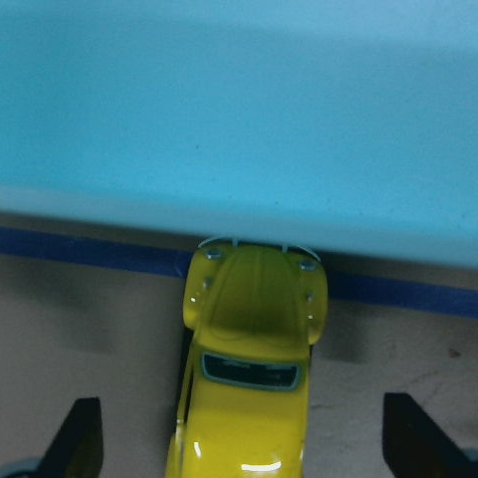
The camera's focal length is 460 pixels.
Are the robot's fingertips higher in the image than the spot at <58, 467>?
Yes.
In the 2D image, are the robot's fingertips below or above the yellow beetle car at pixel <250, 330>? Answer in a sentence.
The robot's fingertips appear below the yellow beetle car at pixel <250, 330> in the 2D image.
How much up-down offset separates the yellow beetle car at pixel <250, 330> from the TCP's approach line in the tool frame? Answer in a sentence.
Shift 3.2 centimeters up to line up.
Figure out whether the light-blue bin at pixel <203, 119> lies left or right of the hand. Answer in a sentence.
It's left for the light-blue bin at pixel <203, 119>.
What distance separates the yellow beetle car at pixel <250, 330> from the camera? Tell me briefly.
Somewhere near 14.4 centimeters.
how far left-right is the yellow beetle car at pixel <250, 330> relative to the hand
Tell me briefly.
Something like 0.2 centimeters right.
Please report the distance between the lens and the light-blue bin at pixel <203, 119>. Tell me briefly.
16.8 centimeters, roughly.
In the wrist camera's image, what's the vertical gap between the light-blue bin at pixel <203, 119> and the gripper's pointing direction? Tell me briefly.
Approximately 10.1 centimeters up.
